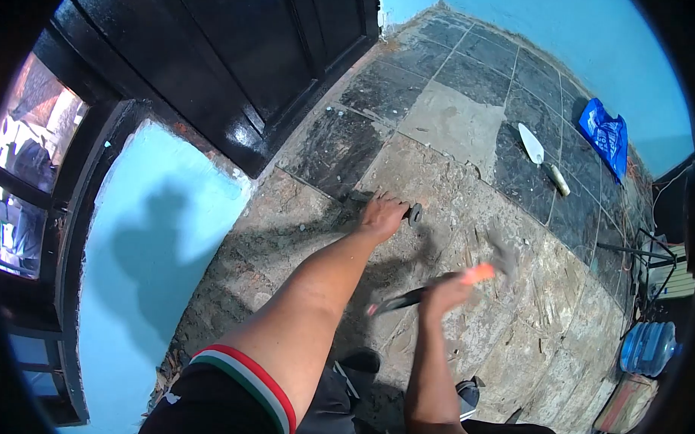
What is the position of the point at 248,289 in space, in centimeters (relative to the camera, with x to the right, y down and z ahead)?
(-30.7, 22.3, 64.9)

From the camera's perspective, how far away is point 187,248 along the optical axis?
0.535m

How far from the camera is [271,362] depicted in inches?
6.68

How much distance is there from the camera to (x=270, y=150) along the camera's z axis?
27.29 inches

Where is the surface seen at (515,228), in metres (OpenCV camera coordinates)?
(0.520, 0.035, 0.583)

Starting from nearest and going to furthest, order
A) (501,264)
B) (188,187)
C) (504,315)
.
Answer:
(501,264) → (188,187) → (504,315)

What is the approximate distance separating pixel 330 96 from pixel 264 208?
46.6 centimetres

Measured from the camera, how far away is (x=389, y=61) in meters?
0.797

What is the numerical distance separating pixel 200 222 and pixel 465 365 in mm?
851

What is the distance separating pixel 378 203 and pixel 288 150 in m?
0.398

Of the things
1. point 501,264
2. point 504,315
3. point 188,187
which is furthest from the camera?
point 504,315

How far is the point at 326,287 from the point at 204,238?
507 mm

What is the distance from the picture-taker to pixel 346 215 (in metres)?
0.669

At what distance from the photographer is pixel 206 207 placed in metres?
0.555

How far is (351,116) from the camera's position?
29.07 inches

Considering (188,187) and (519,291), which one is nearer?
(188,187)

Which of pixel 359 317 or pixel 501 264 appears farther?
pixel 359 317

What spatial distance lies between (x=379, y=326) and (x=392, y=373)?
0.496 ft

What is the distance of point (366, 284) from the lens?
0.603 metres

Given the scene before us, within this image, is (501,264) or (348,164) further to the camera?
(348,164)

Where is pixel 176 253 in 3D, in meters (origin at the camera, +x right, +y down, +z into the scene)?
(-0.468, 0.100, 0.505)

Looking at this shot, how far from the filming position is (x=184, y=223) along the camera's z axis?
499mm

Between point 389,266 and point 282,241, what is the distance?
0.319m
